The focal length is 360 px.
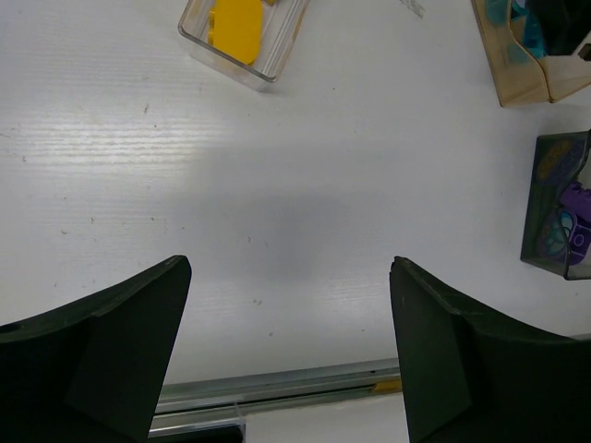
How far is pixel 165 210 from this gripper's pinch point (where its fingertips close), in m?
0.223

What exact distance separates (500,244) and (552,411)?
436mm

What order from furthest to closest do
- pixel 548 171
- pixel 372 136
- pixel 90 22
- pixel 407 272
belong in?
pixel 548 171 → pixel 372 136 → pixel 90 22 → pixel 407 272

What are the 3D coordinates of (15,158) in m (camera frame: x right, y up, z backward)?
(-0.236, 0.056, -0.302)

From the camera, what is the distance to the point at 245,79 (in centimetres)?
33.1

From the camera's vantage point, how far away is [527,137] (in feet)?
1.370

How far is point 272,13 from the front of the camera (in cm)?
33.0

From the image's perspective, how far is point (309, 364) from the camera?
0.403 meters

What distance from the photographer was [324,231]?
0.378m

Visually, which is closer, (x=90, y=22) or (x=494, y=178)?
(x=90, y=22)

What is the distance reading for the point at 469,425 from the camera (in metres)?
0.073

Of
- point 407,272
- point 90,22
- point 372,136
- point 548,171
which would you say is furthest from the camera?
point 548,171

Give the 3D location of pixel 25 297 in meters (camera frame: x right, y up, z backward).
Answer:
(-0.243, -0.066, -0.323)

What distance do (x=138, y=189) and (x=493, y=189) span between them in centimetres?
38.4

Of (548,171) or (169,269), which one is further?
(548,171)

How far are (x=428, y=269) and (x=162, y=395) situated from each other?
319 millimetres

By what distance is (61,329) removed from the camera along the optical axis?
0.245ft

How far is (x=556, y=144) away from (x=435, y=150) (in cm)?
14.0

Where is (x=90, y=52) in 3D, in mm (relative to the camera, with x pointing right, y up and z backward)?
(-172, 145, -301)

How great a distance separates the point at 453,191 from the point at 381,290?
13.8 centimetres

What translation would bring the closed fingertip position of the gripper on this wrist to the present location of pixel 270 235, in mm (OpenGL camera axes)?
(-19, 6, -216)

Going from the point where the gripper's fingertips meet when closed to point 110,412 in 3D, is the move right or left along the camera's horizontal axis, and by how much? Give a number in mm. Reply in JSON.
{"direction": "left", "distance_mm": 42}

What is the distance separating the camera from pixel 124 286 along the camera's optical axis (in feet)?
0.355

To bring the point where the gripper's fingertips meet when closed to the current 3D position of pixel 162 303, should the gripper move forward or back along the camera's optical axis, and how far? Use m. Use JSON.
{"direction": "back", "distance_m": 0.025}

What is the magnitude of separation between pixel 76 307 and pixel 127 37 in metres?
0.294

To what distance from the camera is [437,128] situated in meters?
0.389
